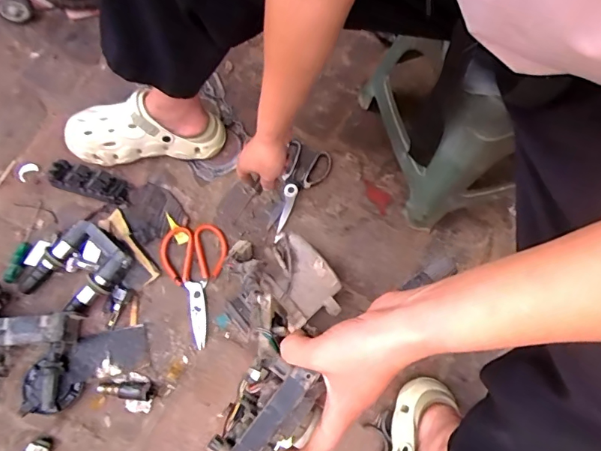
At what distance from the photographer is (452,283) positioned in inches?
12.41

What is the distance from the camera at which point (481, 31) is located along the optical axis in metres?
0.35

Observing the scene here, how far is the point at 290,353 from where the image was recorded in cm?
33.5

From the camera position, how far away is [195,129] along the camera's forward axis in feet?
2.64

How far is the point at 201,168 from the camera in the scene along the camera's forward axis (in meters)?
0.82

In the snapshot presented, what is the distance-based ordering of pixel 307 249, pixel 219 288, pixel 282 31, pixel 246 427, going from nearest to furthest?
pixel 246 427, pixel 282 31, pixel 307 249, pixel 219 288

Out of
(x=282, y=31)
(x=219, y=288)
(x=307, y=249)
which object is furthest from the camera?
(x=219, y=288)

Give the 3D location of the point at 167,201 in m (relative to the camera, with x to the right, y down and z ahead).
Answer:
(-0.234, -0.042, 0.787)

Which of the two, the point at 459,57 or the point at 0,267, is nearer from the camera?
the point at 459,57

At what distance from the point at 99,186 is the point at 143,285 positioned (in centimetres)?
18.4

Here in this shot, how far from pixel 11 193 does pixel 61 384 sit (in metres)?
0.35

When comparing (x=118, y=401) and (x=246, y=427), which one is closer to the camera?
(x=246, y=427)

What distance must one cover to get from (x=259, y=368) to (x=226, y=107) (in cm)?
60.1

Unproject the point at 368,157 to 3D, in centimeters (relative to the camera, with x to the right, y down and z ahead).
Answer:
(13.0, -13.0, 84.8)

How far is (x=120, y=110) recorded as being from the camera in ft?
2.44

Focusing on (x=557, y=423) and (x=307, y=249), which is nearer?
(x=557, y=423)

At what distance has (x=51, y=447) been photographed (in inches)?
26.40

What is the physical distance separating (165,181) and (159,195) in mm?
30

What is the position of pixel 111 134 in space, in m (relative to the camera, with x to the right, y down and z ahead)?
(-0.317, -0.153, 0.742)

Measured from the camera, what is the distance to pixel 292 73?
0.46 meters

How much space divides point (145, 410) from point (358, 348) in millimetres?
508

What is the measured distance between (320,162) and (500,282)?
56.6cm

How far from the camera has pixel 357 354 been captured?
12.10 inches
